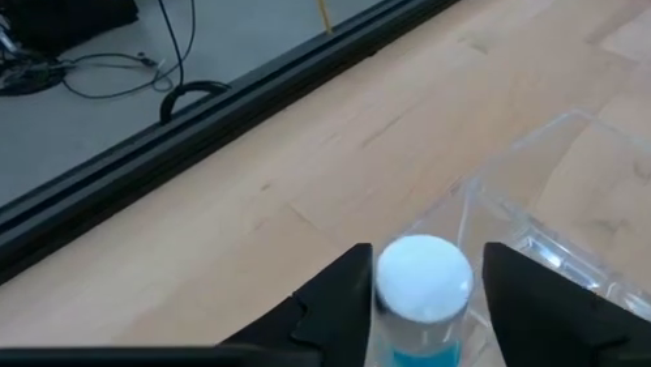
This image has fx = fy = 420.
Prompt: If you widened the canvas to add room next to the black frame rail @ (226, 136) on the side away from the toothbrushing station @ (604, 226), which edge would you extend, left or right?
Response: Left

Prompt: Does dragging the toothbrushing station @ (604, 226) rightward take it away from the middle of the image?
Response: Yes

Prompt: If the upright teal bottle @ (422, 276) were pulled directly toward the black frame rail @ (226, 136), would it move to the left or right in the image?
Response: Left

Prompt: Is the claim 'the toothbrushing station @ (604, 226) is nearer the camera than the upright teal bottle @ (422, 276)' false?
Response: Yes

